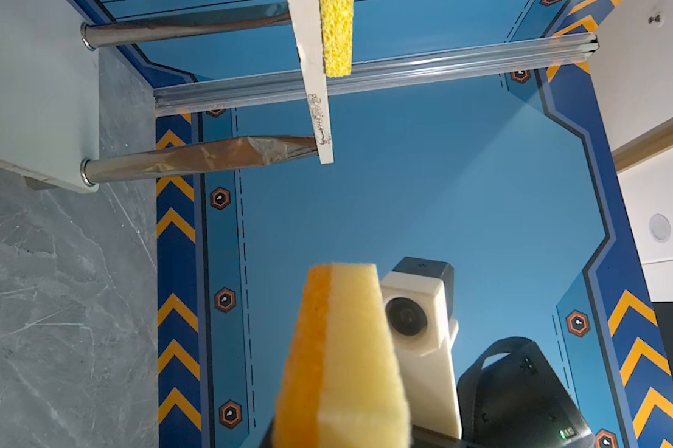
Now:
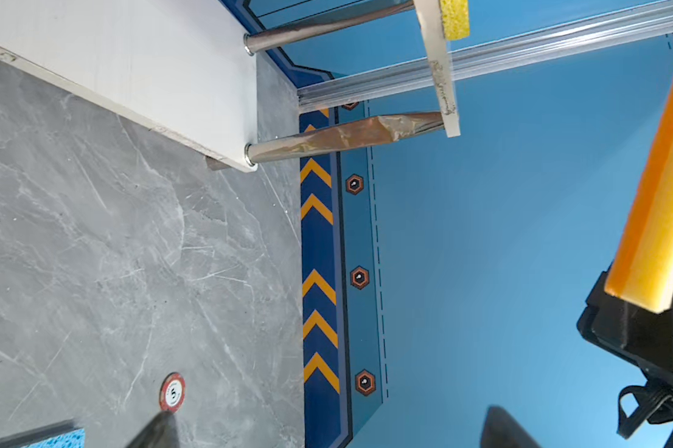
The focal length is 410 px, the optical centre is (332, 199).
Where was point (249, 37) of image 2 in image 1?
[89, 28]
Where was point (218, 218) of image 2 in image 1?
[42, 250]
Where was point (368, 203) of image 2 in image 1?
[235, 219]
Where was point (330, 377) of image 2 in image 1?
[191, 413]
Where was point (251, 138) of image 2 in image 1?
[90, 152]
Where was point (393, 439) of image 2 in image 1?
out of view
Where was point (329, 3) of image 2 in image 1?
[192, 0]
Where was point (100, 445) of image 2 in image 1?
out of view
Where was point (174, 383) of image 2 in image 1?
out of view
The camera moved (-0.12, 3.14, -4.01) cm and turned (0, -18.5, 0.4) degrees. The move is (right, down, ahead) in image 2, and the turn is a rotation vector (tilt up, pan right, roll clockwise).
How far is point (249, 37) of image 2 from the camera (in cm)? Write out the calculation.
Match in image 1: (89, 28)
Lens distortion: small, but non-square pixels can throw off triangulation
Depth ≈ 59.8 cm
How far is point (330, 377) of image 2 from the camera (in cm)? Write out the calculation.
Match in image 1: (191, 413)
Lens distortion: small, but non-square pixels can throw off triangulation
Depth ≈ 85.3 cm
